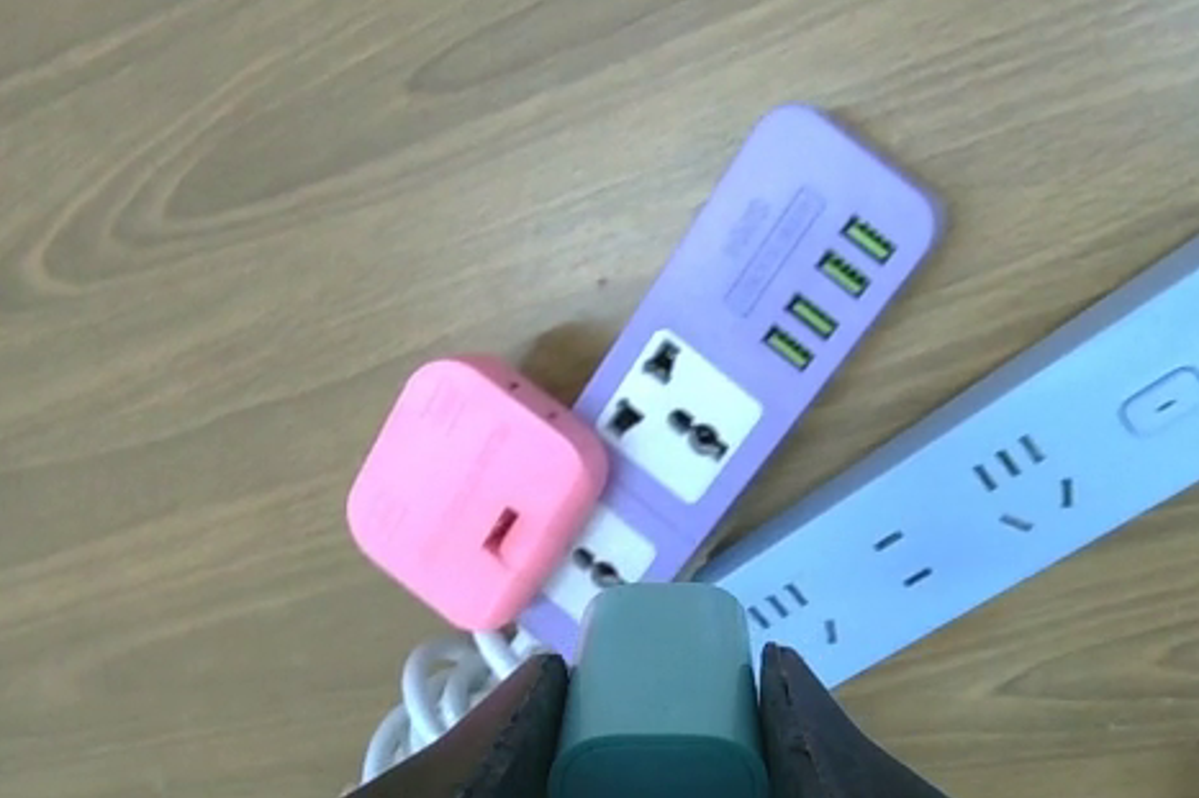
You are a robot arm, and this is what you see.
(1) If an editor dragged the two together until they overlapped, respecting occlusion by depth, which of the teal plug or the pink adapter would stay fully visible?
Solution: The teal plug.
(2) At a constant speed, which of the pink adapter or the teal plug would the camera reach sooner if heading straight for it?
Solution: The teal plug.
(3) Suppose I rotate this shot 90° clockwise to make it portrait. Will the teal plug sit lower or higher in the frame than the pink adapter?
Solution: Lower.
